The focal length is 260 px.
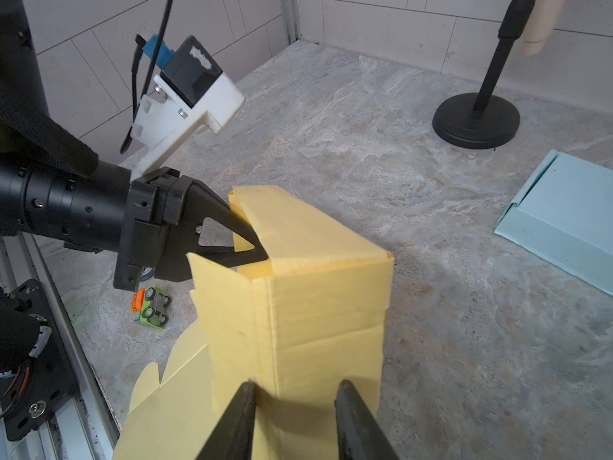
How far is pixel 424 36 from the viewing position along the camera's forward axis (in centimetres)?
55.0

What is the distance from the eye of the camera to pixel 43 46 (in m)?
0.43

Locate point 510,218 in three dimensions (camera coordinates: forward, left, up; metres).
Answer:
(0.309, -0.226, 0.010)

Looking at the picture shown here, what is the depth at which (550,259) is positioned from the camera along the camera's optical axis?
30.0cm

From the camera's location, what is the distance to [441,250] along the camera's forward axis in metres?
0.32

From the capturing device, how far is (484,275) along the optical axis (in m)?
0.30

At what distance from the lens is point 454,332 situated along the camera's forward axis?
0.27 m

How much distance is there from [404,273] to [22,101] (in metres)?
0.33

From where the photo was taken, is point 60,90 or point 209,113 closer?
point 209,113

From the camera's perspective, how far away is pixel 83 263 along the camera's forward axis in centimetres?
37.8

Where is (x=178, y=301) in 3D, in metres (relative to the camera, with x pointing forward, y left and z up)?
(0.325, 0.167, -0.088)

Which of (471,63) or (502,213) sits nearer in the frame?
(502,213)

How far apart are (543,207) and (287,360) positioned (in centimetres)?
33.9

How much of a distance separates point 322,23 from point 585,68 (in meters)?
0.52

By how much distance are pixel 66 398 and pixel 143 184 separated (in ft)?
0.95

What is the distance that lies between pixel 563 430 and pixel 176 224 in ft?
1.11

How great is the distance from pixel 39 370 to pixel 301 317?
1.279ft

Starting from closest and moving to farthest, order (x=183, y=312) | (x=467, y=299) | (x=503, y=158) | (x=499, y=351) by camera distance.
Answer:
1. (x=499, y=351)
2. (x=467, y=299)
3. (x=183, y=312)
4. (x=503, y=158)

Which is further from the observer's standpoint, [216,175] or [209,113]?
[216,175]

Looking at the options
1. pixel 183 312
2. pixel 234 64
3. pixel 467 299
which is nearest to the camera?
pixel 467 299

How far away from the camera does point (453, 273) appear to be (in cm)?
30.7

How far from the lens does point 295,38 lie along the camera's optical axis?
74.5 cm

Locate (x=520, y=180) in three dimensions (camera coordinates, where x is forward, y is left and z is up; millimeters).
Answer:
(371, -283, 60)
